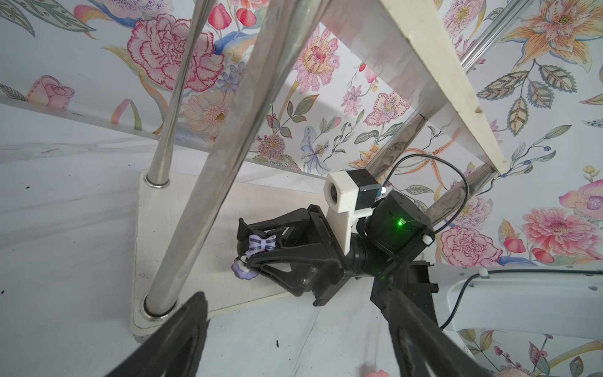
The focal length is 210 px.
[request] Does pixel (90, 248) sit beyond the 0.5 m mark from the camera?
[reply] No
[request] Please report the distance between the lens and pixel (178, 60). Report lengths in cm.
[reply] 41.8 cm
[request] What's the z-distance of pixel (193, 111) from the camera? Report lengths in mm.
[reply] 491 mm
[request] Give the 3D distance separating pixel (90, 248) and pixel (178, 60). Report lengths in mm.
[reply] 342 mm
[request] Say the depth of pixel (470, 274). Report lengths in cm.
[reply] 26.3 cm
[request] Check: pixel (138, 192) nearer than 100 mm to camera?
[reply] No
